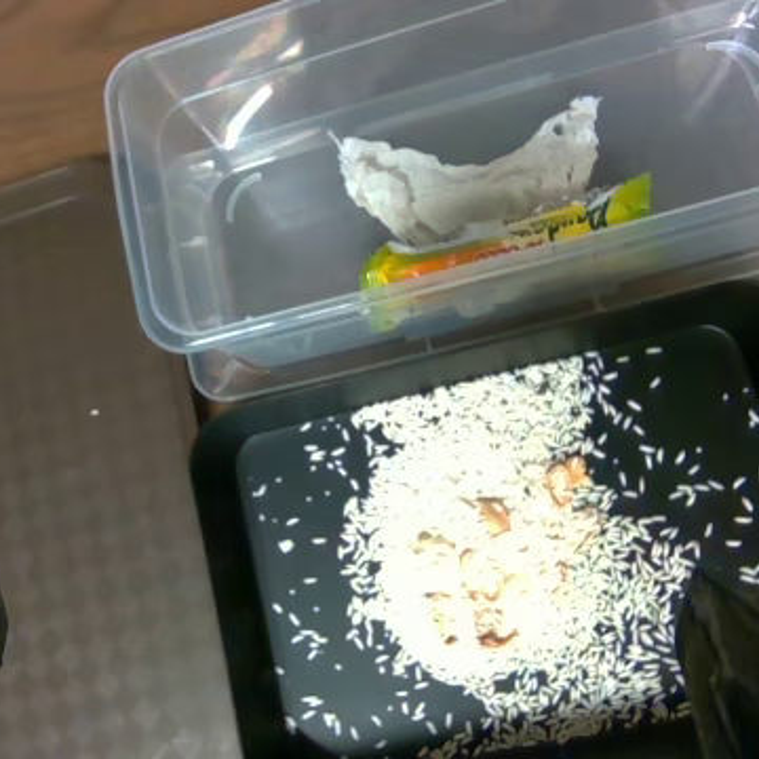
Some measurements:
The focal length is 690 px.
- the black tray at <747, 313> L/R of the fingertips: right
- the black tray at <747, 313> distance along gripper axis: 219 millimetres
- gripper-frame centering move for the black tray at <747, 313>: right 185 millimetres, then down 29 millimetres
